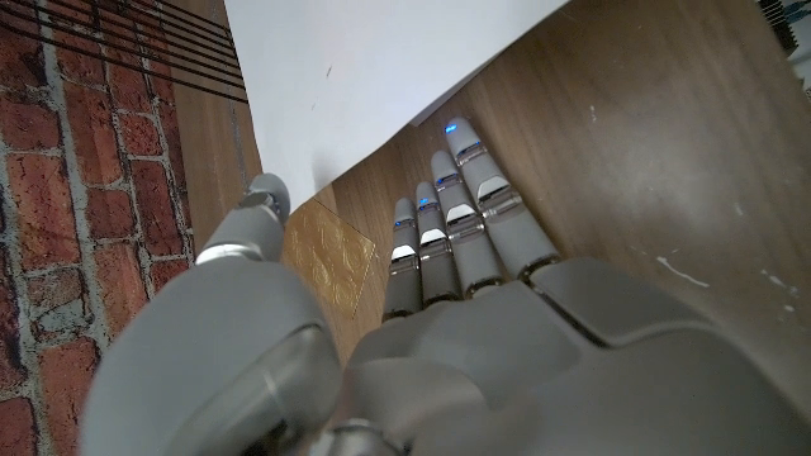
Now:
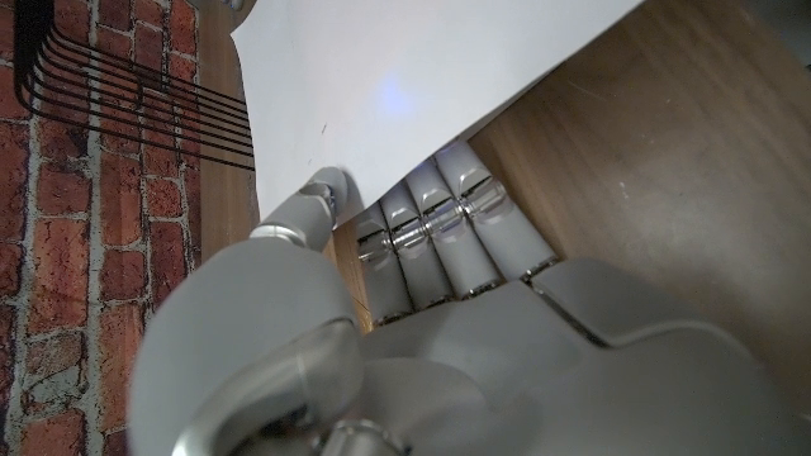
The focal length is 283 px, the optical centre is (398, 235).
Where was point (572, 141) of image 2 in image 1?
[553, 67]
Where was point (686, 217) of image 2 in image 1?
[639, 135]
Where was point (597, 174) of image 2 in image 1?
[572, 99]
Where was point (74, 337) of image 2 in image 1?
[71, 273]
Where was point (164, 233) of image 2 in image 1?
[146, 172]
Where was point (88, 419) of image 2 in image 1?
[99, 346]
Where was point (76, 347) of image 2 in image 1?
[75, 282]
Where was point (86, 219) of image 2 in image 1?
[61, 156]
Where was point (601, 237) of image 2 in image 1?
[570, 156]
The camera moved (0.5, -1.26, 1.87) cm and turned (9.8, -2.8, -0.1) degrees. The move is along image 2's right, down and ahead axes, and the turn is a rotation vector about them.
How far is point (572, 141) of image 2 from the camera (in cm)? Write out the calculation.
Match in image 1: (553, 67)
Lens distortion: small, but non-square pixels can throw off triangulation
Estimated depth ≈ 13.0 cm
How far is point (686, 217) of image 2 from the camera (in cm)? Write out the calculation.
Match in image 1: (639, 135)
Lens distortion: small
Without the rotation = (639, 135) rotated by (-9.8, 2.8, 0.1) degrees = (652, 184)
Parallax in x = 652 − 686 = -34 px
Pixels from centre = 652 − 398 = 254 px
Depth = (focal length × move right − pixels from centre × move ahead) ÷ parallax = (283 × 0.5 − 254 × 1.87) ÷ (-34) = (141.5 − 474.98) ÷ (-34) = -333.48 ÷ (-34) = 9.8 cm
